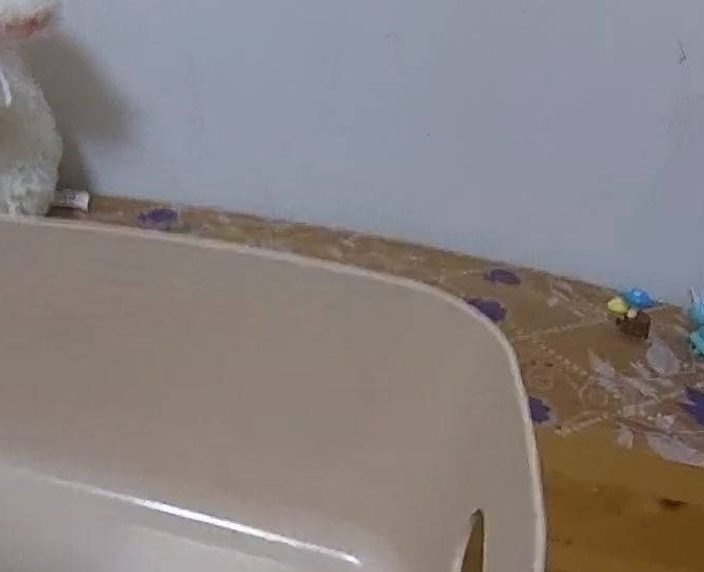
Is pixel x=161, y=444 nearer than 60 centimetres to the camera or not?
Yes

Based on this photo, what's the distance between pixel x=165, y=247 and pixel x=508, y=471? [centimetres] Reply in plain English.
The actual distance between pixel x=165, y=247 and pixel x=508, y=471 is close to 13 centimetres.

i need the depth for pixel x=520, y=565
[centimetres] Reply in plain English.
In camera coordinates, pixel x=520, y=565 has a depth of 15 centimetres.

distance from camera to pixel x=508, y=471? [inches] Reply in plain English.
In camera coordinates, pixel x=508, y=471 has a depth of 7 inches.

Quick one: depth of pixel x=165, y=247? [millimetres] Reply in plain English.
From the lens, pixel x=165, y=247 is about 246 millimetres away.

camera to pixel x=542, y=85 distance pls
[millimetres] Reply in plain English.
From the lens, pixel x=542, y=85 is about 487 millimetres away.

